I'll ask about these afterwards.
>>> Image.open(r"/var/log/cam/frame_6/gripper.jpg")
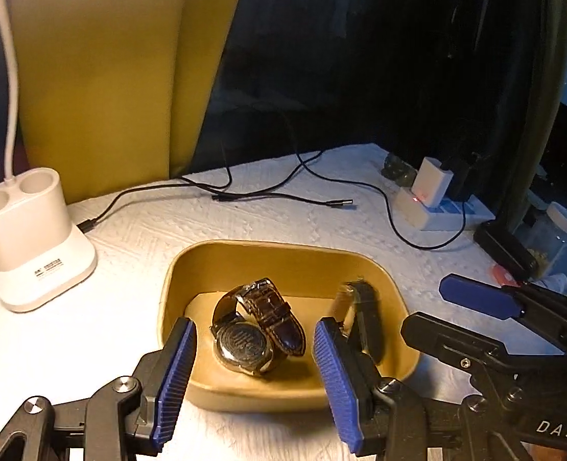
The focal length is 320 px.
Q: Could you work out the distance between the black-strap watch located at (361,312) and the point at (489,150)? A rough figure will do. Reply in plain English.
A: Roughly 89 cm.
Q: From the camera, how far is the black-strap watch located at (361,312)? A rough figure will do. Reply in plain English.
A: Roughly 18 cm.
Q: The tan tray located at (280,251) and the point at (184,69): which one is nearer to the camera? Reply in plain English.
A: It looks like the tan tray located at (280,251) is nearer.
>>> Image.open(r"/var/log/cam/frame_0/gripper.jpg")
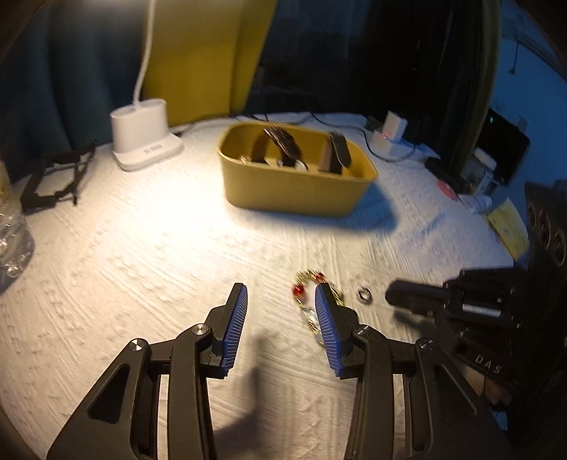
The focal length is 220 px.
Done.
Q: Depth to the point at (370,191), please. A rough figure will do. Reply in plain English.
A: Roughly 28 cm.
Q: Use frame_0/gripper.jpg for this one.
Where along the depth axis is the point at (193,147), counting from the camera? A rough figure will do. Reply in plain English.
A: I'd estimate 30 cm.
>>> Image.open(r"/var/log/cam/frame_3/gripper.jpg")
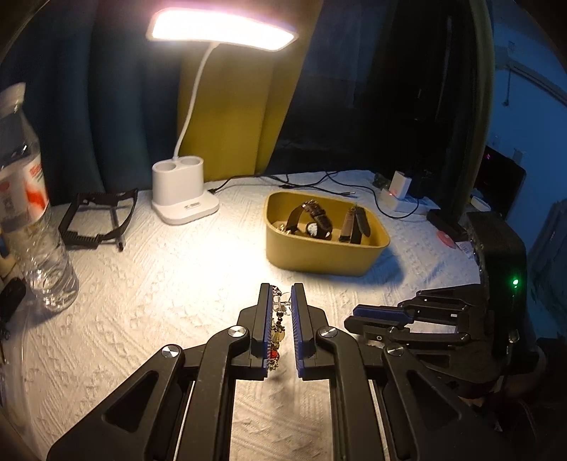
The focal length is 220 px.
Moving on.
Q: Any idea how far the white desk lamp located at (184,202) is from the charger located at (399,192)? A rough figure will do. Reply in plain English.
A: Roughly 46 cm.
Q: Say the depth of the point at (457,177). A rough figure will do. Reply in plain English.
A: Depth: 74 cm.
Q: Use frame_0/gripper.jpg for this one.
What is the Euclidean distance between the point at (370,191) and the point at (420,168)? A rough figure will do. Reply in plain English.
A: Just about 23 cm.
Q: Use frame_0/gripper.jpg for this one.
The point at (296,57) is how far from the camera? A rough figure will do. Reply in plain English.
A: That's 38 cm.
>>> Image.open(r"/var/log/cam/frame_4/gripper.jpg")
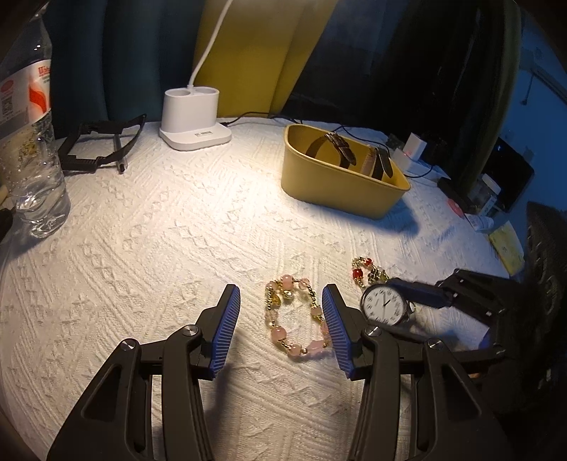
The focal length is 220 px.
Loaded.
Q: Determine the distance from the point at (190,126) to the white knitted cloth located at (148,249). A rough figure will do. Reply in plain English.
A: 22 cm
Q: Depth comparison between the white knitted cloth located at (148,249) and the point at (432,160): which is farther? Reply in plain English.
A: The point at (432,160), it's more distant.
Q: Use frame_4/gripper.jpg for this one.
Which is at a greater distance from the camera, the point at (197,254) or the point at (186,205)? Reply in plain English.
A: The point at (186,205), it's more distant.
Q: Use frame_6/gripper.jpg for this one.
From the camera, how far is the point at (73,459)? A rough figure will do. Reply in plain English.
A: Roughly 12 cm.
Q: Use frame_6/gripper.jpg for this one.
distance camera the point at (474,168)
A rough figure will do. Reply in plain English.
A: The depth is 41 cm.
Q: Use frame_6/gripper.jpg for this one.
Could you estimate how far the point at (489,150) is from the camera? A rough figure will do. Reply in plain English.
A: Approximately 78 cm.
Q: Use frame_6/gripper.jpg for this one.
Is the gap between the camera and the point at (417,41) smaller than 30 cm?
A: Nope.
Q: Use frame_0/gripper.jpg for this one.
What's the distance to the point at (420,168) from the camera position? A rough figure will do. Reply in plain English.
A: 39 cm.
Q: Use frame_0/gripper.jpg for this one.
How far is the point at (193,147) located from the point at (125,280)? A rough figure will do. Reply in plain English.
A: I get 23 cm.
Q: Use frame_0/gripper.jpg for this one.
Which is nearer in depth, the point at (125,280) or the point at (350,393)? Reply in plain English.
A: The point at (350,393) is in front.
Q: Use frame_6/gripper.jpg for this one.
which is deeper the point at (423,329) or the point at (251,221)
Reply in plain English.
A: The point at (251,221) is the farther one.
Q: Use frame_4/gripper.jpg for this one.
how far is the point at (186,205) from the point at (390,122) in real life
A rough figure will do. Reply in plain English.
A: About 78 cm.
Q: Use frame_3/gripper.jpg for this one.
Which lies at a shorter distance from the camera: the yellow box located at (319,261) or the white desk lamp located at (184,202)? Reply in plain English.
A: The yellow box is in front.
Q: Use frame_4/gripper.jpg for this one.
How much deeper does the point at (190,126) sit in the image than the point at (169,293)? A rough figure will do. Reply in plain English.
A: Estimated 15 cm.
